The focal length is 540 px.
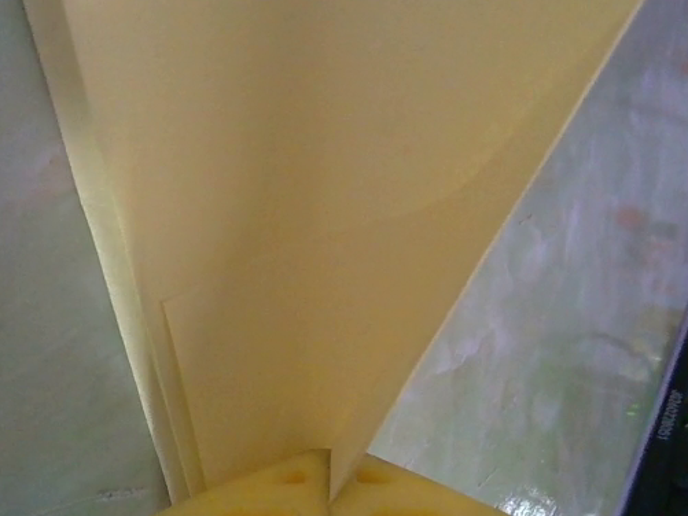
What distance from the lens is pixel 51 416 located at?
6.3cm

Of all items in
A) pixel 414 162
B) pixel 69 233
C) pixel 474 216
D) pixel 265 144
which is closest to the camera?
pixel 69 233

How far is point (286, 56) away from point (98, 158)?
3.6 cm

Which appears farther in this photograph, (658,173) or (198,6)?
(658,173)

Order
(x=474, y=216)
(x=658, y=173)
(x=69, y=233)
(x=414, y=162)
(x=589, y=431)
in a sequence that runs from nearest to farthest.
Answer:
(x=69, y=233) → (x=414, y=162) → (x=474, y=216) → (x=589, y=431) → (x=658, y=173)

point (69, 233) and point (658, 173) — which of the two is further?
point (658, 173)

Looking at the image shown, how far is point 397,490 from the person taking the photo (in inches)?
2.90

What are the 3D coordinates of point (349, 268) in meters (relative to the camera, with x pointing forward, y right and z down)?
(0.102, 0.001, 0.002)

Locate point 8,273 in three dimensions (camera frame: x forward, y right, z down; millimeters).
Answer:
(59, -38, 2)

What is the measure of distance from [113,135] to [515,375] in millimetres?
138

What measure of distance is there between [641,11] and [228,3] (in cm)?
23.8

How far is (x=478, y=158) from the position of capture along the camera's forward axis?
0.449ft

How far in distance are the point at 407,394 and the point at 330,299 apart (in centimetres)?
3.6

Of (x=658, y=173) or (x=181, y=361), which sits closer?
(x=181, y=361)

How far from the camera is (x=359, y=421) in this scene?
0.348 ft

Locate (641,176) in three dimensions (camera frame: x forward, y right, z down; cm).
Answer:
(26.5, 14.4, -3.9)

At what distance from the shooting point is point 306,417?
0.095 meters

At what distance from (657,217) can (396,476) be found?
0.907 feet

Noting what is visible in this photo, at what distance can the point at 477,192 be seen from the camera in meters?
0.137

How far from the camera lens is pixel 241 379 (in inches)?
3.30

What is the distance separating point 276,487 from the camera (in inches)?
2.92

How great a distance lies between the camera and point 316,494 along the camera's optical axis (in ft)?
0.238

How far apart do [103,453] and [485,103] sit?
116mm
